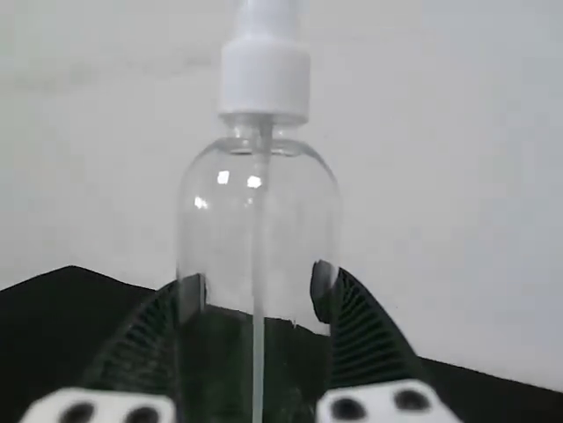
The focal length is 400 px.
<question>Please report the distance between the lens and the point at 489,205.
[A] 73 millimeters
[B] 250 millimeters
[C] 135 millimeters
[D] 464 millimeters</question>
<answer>[B] 250 millimeters</answer>
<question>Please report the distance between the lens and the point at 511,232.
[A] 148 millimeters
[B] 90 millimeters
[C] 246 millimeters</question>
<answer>[C] 246 millimeters</answer>
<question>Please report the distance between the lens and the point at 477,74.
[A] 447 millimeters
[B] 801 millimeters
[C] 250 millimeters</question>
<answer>[C] 250 millimeters</answer>
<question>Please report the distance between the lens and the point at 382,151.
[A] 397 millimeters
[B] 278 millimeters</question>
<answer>[B] 278 millimeters</answer>
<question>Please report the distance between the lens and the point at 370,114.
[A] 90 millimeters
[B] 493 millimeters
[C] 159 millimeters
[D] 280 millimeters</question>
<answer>[D] 280 millimeters</answer>
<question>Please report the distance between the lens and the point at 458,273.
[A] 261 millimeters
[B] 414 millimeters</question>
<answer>[A] 261 millimeters</answer>
